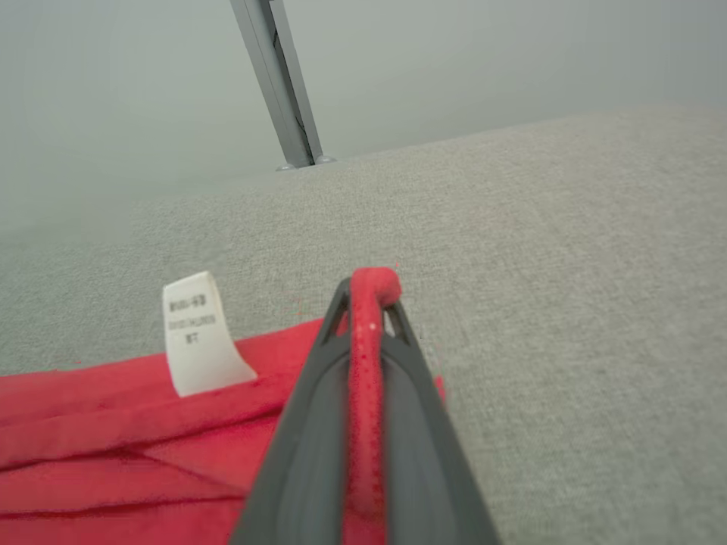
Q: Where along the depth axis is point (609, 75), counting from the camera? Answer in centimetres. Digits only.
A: 52.9
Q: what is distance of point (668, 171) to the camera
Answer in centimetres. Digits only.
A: 21.9
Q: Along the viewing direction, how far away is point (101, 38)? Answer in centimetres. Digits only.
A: 49.7
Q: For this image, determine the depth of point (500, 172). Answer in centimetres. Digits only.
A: 25.2
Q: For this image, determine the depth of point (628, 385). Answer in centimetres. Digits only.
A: 12.8
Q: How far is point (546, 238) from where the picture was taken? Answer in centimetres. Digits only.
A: 19.1
